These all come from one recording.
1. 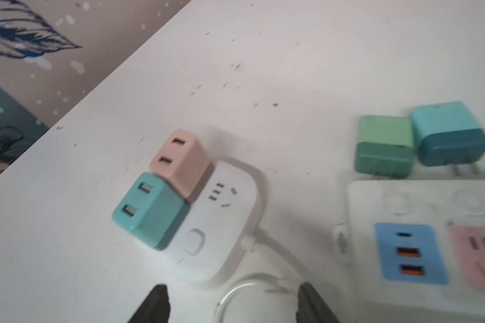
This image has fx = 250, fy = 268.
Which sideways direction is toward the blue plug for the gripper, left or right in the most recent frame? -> right
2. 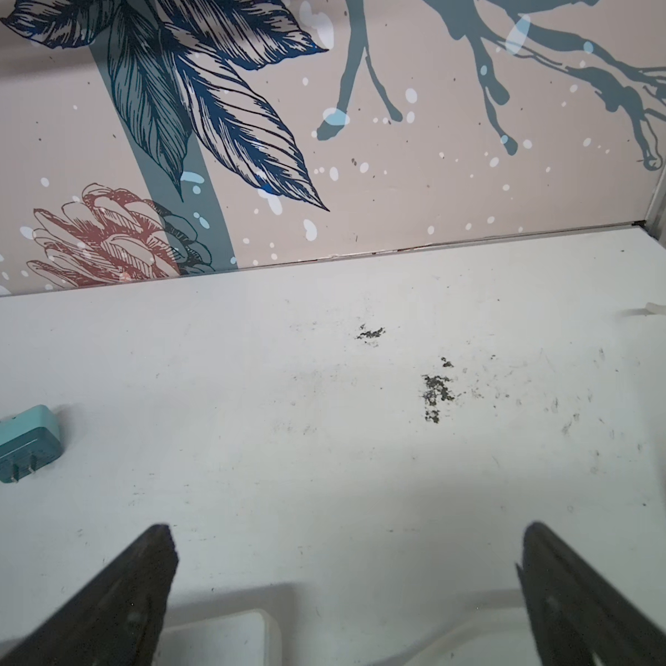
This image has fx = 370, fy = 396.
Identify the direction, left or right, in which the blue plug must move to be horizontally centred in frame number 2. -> right
